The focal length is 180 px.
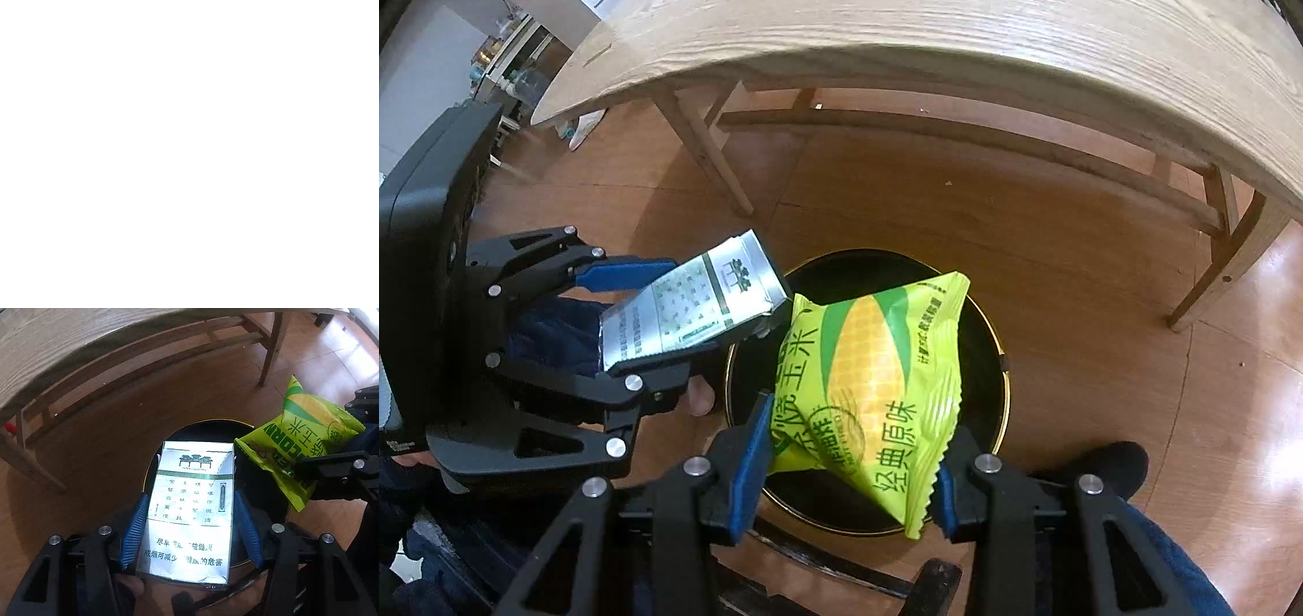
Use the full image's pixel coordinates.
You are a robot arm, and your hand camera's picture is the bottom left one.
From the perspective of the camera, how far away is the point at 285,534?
0.227ft

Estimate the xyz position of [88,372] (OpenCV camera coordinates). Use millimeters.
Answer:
(-248, -213, 348)

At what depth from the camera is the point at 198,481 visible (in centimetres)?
12.5

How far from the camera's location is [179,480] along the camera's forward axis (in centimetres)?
12.7

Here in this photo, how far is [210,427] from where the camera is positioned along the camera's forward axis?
0.287 metres

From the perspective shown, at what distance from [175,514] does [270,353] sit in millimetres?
535

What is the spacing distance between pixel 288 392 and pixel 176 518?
0.124 metres

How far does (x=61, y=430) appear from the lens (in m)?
0.525

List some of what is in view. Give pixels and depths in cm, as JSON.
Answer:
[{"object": "bag", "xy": [297, 447], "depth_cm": 10.8}, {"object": "silver cigarette pack", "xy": [188, 509], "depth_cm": 11.4}, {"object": "light wooden table", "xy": [71, 318], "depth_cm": 9.8}, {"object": "brown floor", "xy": [101, 449], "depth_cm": 52.1}, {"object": "round black trash bin", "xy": [212, 429], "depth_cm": 28.9}]

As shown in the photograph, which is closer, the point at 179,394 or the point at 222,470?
the point at 222,470

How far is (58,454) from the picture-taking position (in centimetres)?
50.4

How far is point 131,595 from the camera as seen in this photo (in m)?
0.311

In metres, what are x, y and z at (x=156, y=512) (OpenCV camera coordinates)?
(-0.022, 0.034, 0.114)

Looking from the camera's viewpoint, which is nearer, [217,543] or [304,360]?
[217,543]

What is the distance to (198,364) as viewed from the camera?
0.617 m

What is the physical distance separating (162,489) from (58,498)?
0.556m

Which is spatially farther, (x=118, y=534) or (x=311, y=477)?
(x=311, y=477)

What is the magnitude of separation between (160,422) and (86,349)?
464 mm
